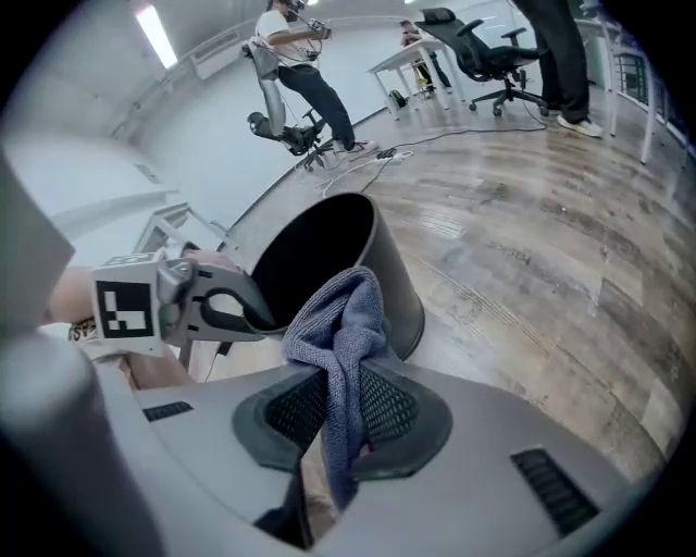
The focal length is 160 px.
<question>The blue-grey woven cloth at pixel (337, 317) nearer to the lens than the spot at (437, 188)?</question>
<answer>yep</answer>
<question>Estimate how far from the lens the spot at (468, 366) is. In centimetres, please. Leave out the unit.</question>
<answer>22.4</answer>
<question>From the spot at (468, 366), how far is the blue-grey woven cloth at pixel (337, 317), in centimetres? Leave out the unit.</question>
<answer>27.6</answer>
